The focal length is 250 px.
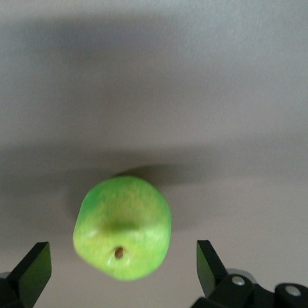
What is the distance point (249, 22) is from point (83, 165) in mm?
171

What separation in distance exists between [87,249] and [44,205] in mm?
87

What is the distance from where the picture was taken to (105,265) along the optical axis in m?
0.190

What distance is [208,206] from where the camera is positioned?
0.803 ft

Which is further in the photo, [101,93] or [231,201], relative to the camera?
[231,201]

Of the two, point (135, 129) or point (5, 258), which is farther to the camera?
point (5, 258)

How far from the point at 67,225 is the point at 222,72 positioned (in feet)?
0.681

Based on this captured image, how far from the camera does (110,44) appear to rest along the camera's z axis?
6.92 inches

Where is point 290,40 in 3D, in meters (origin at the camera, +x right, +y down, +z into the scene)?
(0.095, -0.079, 0.177)

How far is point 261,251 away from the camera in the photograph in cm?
27.4

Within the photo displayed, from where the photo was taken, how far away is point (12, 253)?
27.4 centimetres

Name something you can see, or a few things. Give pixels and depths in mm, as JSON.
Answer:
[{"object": "apple", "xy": [122, 228], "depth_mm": 178}]

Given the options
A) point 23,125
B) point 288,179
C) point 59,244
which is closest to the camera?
point 23,125

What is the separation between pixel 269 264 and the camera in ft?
0.931

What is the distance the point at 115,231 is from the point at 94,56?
0.421 ft

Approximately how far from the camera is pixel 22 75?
0.184 meters

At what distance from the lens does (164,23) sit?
0.559ft

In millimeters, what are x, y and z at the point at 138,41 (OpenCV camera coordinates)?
(-11, -80, 175)
